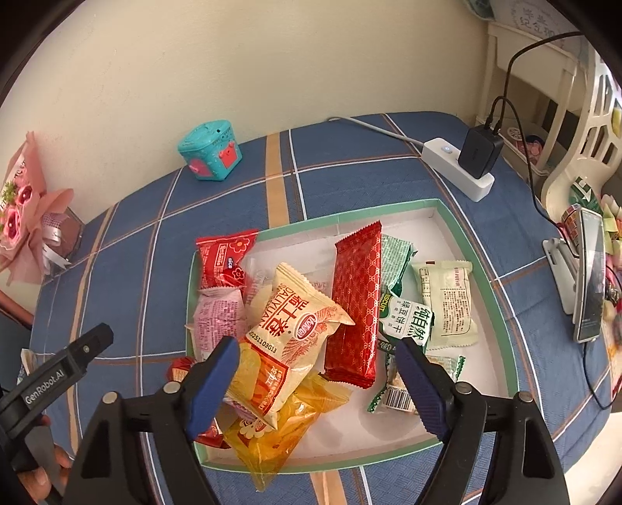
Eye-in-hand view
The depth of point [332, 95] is 36.2 centimetres.
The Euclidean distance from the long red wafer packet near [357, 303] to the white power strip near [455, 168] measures 25.6 centimetres.
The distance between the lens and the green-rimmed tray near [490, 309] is 18.4 centimetres.
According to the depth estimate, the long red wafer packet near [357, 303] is 16.9 centimetres from the camera.
